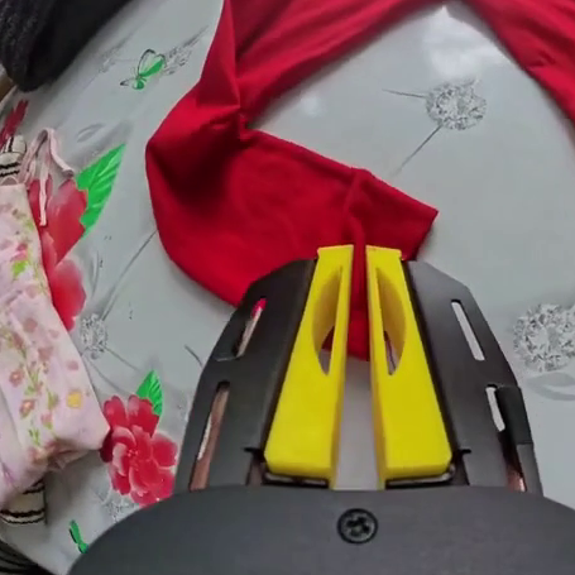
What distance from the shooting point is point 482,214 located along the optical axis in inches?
5.58

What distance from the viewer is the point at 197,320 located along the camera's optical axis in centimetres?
19.7

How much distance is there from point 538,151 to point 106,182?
28.4cm

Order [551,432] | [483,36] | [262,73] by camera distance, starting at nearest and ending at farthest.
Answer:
[551,432], [483,36], [262,73]

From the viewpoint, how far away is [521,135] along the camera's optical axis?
136 mm

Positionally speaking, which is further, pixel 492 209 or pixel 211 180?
pixel 211 180

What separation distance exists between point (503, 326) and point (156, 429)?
19.8 cm

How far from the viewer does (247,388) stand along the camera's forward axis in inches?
3.09

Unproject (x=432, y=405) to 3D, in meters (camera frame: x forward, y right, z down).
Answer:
(0.070, 0.030, 0.026)

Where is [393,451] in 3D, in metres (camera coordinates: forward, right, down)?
(0.064, 0.019, 0.033)

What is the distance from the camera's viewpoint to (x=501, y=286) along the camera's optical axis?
13.5 cm

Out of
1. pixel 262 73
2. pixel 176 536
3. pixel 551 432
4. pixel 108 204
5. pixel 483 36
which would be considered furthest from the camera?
pixel 108 204

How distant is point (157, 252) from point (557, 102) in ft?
0.799

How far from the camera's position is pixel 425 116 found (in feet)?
0.518

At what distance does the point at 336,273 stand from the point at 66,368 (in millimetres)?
209

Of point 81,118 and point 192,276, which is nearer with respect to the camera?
point 192,276

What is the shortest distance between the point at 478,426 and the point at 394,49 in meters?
0.199

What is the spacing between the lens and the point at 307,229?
183 millimetres

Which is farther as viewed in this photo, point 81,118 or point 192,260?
point 81,118

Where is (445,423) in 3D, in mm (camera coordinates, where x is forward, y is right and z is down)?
(66, 31, 29)

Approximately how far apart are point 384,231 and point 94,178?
9.02 inches

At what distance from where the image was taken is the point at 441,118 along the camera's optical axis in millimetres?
154

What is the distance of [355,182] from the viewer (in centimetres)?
16.8
